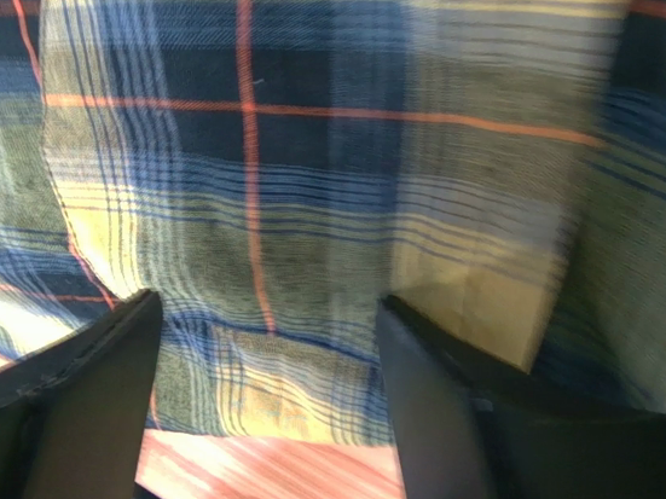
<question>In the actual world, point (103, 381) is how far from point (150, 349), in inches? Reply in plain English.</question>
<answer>Straight line: 1.1 inches.</answer>
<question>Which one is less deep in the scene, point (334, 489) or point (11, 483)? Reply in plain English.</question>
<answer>Point (11, 483) is nearer.</answer>
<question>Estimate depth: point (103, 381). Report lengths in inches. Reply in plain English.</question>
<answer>Depth: 3.6 inches.</answer>
